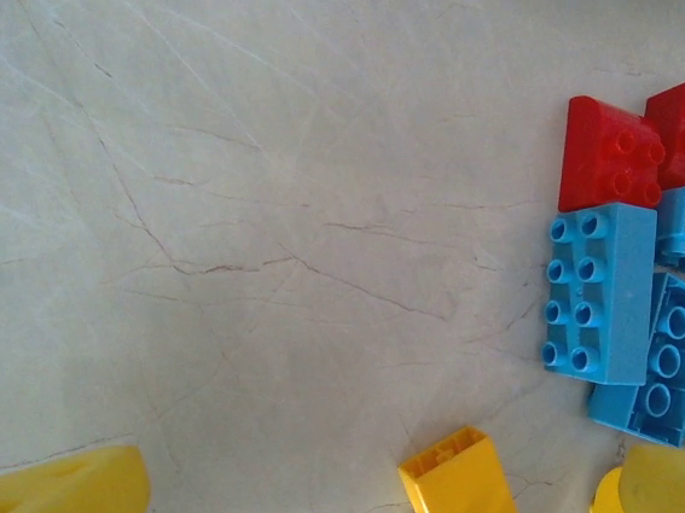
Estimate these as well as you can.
TCP vertical move in camera frame for the yellow-orange lego @ (454, 483): Down.
the yellow-orange lego @ (454, 483) left/right from fingers: Right by 25 millimetres.
remaining stroke from fingertips to the yellow-orange lego @ (454, 483): 46 millimetres.
